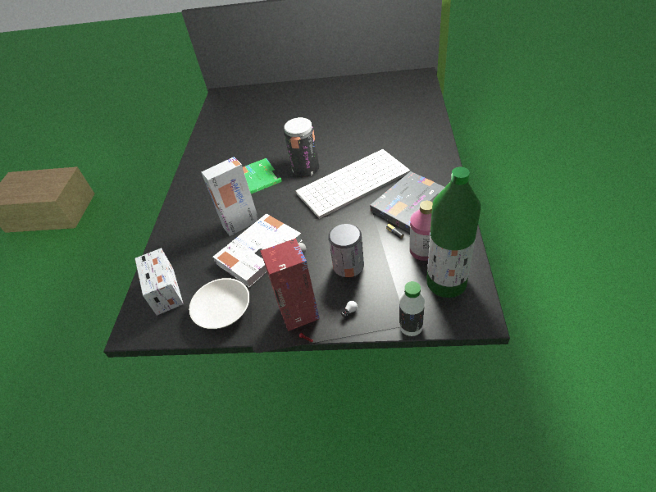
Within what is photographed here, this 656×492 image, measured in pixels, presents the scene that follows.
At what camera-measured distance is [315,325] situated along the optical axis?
0.976 m

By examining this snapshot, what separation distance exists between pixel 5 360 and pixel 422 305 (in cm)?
209.9

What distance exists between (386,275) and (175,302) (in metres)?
0.493

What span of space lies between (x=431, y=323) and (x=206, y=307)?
1.658 ft

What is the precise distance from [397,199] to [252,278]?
42.4 cm

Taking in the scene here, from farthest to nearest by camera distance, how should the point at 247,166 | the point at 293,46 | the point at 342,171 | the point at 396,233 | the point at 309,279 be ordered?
the point at 293,46, the point at 247,166, the point at 342,171, the point at 396,233, the point at 309,279

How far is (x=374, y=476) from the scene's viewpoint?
1572 mm

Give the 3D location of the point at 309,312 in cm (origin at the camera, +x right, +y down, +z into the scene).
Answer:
(-3.9, 14.1, 95.7)

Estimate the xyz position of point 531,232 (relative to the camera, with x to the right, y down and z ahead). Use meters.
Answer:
(1.009, -0.067, 2.239)

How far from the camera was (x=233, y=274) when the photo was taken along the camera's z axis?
43.12 inches

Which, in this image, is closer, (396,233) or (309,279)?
(309,279)

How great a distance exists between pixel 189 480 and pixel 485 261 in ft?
4.339

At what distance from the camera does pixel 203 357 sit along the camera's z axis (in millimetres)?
1972

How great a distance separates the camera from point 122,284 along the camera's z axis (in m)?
2.313

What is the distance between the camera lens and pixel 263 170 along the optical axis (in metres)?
1.353

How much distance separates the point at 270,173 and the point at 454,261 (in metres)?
0.661

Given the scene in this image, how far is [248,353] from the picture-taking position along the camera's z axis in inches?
77.08

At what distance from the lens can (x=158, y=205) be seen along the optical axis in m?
2.713

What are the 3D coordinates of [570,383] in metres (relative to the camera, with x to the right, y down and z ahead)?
(0.918, 0.520, 1.714)

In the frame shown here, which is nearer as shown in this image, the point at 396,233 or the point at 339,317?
the point at 339,317

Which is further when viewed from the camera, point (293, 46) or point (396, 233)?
point (293, 46)

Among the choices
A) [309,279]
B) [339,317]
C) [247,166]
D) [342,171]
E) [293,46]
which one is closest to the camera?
[309,279]

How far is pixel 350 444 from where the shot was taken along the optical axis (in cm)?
165.4
